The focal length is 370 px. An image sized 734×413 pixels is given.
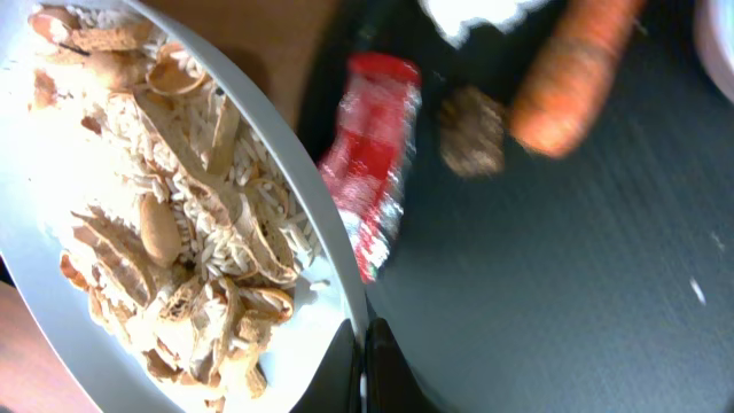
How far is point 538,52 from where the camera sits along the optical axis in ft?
0.617

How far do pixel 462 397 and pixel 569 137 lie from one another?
0.161 m

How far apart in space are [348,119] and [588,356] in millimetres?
185

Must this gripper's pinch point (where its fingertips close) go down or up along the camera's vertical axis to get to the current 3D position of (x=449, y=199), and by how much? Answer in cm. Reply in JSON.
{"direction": "up", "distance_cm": 3.8}

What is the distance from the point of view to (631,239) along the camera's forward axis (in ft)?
0.605

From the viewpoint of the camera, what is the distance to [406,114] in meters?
0.209

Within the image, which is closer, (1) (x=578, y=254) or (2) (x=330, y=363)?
(2) (x=330, y=363)

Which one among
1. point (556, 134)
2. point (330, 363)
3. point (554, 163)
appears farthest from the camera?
point (554, 163)

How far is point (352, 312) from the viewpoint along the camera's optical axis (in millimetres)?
86

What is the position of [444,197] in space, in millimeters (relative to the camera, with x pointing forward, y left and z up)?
(216, -44, 5)

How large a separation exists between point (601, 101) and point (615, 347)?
12.7 cm

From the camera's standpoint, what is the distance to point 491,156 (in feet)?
0.654

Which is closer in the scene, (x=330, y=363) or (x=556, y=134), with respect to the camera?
(x=330, y=363)

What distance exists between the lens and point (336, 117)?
23.3cm

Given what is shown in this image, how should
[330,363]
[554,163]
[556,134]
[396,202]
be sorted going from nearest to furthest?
[330,363] → [556,134] → [554,163] → [396,202]

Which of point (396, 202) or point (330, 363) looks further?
point (396, 202)

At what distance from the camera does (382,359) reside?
7.1cm

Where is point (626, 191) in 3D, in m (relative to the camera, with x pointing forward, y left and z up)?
(0.183, -0.128, 0.008)

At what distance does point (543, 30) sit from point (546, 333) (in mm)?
160

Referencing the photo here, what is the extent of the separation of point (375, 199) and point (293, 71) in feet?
0.350

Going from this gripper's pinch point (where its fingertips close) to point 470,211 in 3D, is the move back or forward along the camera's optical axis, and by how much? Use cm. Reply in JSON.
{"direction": "forward", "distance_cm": 11.6}

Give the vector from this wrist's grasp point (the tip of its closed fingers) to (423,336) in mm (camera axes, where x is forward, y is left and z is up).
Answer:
(135, -35, -47)

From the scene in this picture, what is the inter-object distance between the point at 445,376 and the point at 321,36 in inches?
8.83

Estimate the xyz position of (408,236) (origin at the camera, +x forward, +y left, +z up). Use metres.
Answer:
(0.226, -0.024, -0.018)

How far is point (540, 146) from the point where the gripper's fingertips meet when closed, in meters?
0.131

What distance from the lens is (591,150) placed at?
0.610ft

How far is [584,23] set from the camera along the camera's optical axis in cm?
16.4
